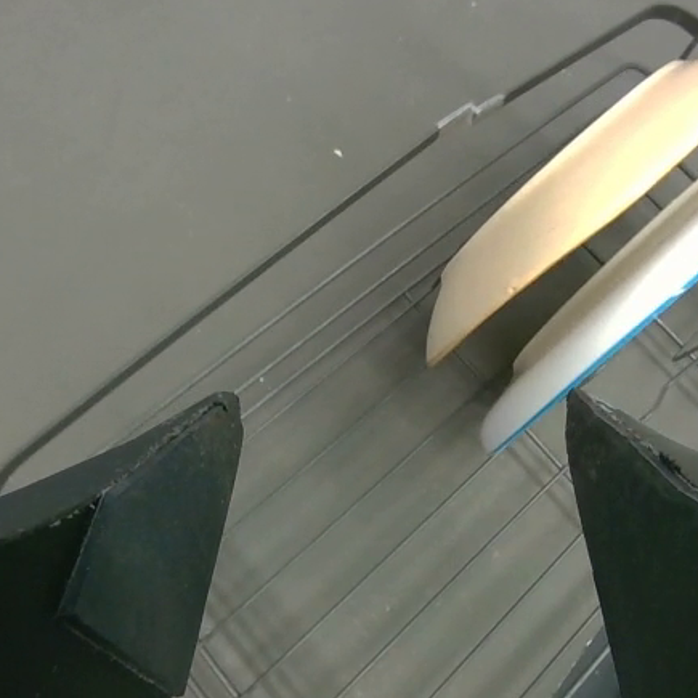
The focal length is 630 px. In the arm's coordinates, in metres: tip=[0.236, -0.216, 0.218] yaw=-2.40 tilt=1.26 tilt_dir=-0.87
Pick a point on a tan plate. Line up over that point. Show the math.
Tan plate: at (661, 121)
Where the gripper would land: (357, 503)
Gap right in the image ≈ 0.084 m
Gap up in the image ≈ 0.097 m
Image right, in the arm's axes = (cos(yaw), sin(yaw)) = (cos(-2.40), sin(-2.40)) = (-0.737, -0.675)
Image up, in the arm's axes = (-sin(yaw), cos(yaw)) = (0.675, -0.737)
Move = gap right * image right + gap up * image up = 0.084 * (-0.737, -0.675) + 0.097 * (0.675, -0.737) = (0.004, -0.128) m
Target = tip + move = (0.236, -0.216) + (0.004, -0.128) = (0.240, -0.344) m
Distance to move = sqrt(0.004^2 + (-0.128)^2) = 0.128 m
Lined up to begin with (within 0.02 m)? 0.128 >= 0.02, so no
